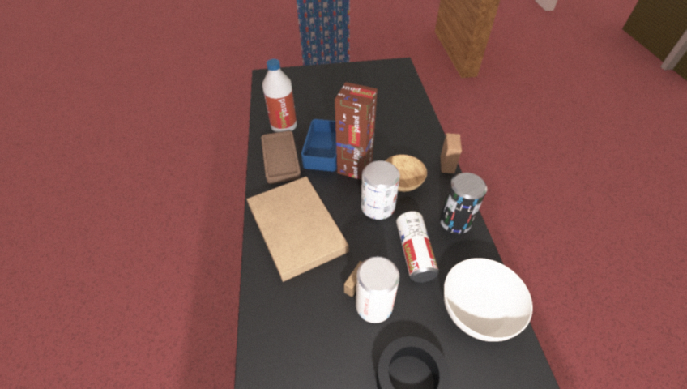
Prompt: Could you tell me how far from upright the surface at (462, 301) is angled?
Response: Around 90°

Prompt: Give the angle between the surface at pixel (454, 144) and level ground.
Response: Around 0°

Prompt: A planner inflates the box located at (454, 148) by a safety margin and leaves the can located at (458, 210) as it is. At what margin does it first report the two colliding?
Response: Around 109 millimetres

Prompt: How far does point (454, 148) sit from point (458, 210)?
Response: Around 176 millimetres

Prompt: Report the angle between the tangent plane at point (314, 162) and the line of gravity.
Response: Around 0°

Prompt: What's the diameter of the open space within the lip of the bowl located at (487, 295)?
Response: Around 139 millimetres

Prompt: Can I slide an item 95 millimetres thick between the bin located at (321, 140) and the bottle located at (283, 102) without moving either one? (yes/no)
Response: No

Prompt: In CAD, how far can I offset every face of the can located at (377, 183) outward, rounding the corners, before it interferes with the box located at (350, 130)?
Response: Around 45 millimetres

